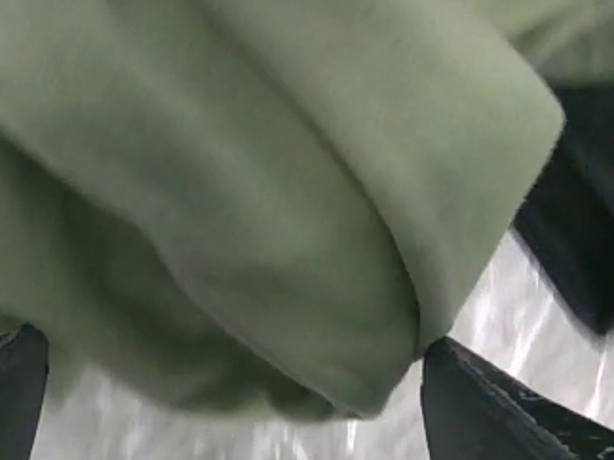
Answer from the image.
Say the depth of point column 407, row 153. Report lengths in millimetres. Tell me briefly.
Maybe 135 mm.
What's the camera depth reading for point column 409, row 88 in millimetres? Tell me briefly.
Estimated at 134 mm.
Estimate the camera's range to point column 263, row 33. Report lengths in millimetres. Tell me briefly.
Approximately 134 mm.
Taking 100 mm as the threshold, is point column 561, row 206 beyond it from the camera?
Yes
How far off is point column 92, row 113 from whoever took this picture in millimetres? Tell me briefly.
133 mm or so.
